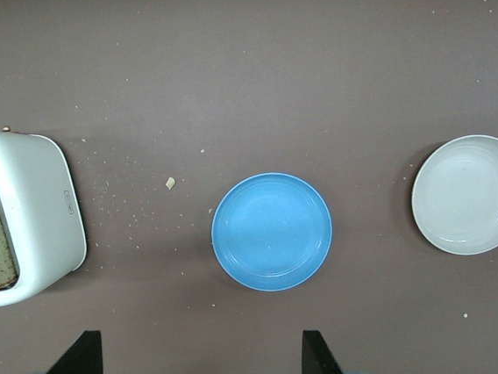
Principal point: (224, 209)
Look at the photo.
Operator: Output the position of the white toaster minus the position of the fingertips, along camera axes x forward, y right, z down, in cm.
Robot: (26.6, -24.5, -11.4)
